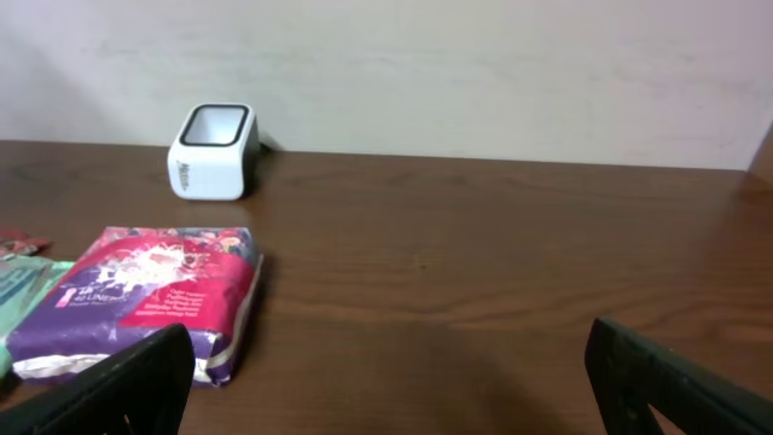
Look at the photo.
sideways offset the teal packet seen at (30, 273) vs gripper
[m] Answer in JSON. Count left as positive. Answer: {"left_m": 0.278}
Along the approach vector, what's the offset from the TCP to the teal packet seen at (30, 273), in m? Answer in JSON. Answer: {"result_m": 0.185}
